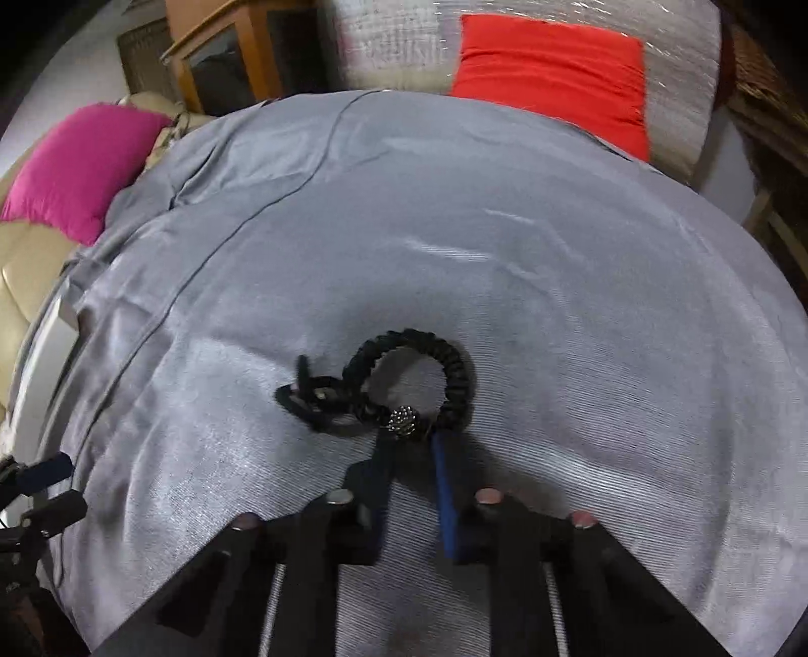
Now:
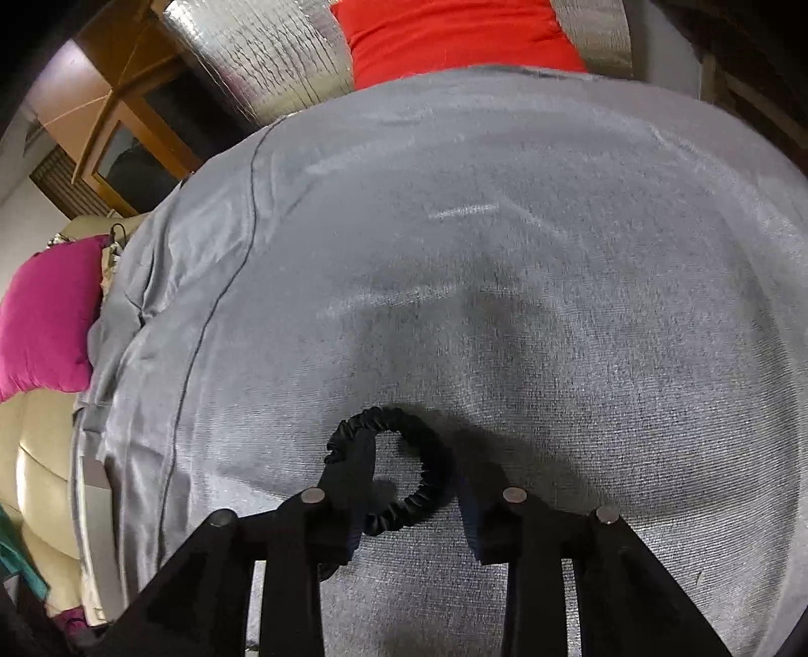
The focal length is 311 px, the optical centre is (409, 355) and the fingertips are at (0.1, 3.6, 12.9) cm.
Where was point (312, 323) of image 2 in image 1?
[354, 247]
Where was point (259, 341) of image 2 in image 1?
[299, 246]
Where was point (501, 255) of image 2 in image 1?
[526, 252]
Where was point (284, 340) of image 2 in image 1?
[323, 251]
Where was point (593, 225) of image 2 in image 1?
[604, 260]
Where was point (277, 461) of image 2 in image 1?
[281, 335]
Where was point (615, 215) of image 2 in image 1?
[625, 261]
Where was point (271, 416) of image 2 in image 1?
[289, 300]
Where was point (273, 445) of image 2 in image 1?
[281, 323]
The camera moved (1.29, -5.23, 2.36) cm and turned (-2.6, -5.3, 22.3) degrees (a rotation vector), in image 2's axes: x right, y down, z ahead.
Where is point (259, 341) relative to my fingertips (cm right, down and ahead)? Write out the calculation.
Match in image 1: (299, 246)
Lens distortion: too large to triangulate
Depth ≈ 20.9 cm
Right of the camera ≈ -11.0 cm
Down from the camera ≈ -1.0 cm
From the fingertips = (right, down, depth) − fingertips = (-11.0, -1.0, 20.9) − (0.1, 3.6, 12.9) = (-11.1, -4.6, 8.0) cm
Between the fingers? no
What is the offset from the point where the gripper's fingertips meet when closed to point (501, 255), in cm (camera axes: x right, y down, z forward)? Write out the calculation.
Match in image 1: (526, 252)
Lens distortion: too large to triangulate
Depth ≈ 15.4 cm
Right of the camera ≈ 4.9 cm
Down from the camera ≈ -5.3 cm
From the fingertips = (right, down, depth) − fingertips = (4.9, -5.3, 15.4) − (0.1, 3.6, 12.9) = (4.8, -8.9, 2.5) cm
Between the fingers? no
